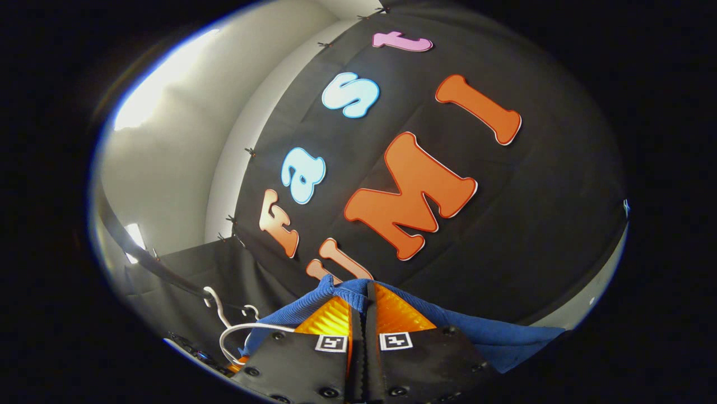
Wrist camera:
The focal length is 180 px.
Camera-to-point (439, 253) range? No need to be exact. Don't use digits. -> Fifty-three centimetres.
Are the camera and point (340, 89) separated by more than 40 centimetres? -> Yes.
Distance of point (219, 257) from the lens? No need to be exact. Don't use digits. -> Eighty-six centimetres.
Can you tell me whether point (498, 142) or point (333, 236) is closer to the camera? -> Point (498, 142).
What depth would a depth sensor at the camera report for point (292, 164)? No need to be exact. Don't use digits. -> Seventy-seven centimetres.
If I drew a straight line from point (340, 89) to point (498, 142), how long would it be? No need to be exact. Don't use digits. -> Sixty-five centimetres.
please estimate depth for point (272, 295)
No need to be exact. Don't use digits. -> Seventy-four centimetres.
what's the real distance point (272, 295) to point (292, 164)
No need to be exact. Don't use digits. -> Seventy-six centimetres.
